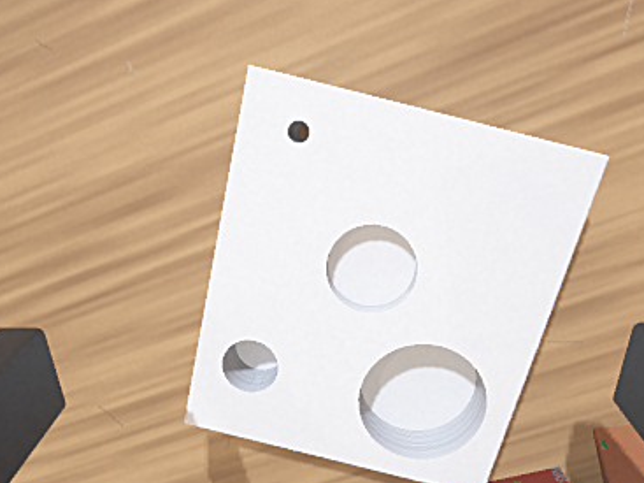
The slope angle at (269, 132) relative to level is 0 deg.
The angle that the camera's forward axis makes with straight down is 13 deg.
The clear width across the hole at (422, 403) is 30mm.
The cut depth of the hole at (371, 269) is 5mm.
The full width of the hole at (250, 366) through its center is 13mm.
